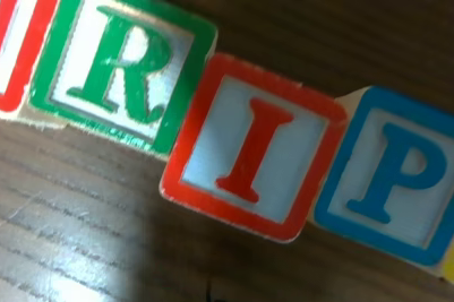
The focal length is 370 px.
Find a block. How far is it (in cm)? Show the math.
Position in the image: (264, 126)
Edges: (225, 221), (283, 78)
Size in the image = sqrt((283 - 225)^2 + (221 - 78)^2) = 154 px
Real size: about 3.0 cm
Distance = focal length * real size / size in the image = 370 * 3.0 / 154 = 7.2 cm
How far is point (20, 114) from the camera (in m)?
0.072
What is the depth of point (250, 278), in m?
0.107
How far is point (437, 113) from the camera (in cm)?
7.2
